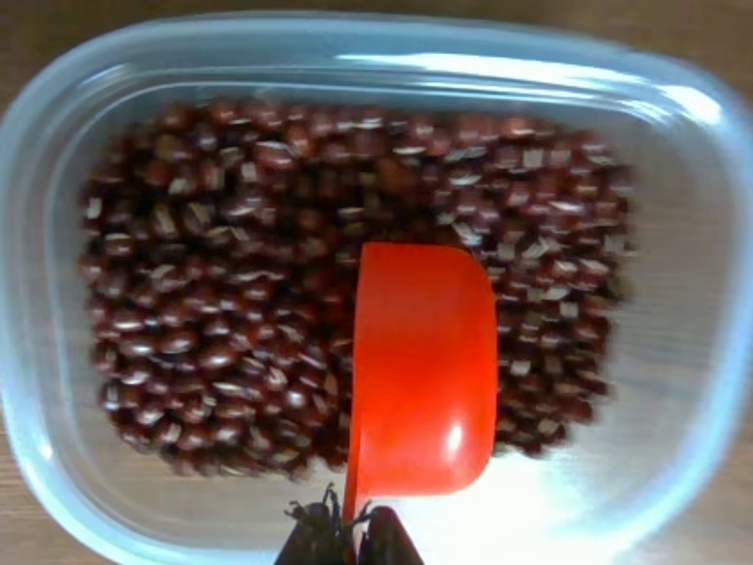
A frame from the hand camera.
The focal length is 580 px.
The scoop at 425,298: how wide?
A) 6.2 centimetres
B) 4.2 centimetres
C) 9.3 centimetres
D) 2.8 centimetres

D

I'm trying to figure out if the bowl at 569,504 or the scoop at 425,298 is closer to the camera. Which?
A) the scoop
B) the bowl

A

